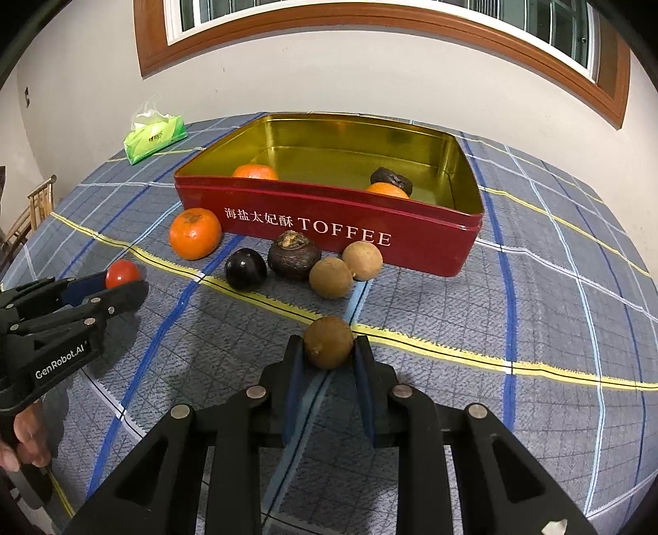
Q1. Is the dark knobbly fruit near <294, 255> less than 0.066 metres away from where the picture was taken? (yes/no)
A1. No.

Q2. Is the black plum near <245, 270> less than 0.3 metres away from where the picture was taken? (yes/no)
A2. Yes.

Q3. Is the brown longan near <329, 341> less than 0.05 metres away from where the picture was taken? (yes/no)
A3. No.

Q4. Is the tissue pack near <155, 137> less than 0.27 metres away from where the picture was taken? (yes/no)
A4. No.

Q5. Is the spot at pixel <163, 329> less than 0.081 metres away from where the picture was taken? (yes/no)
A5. No.

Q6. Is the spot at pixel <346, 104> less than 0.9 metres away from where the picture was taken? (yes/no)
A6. Yes.

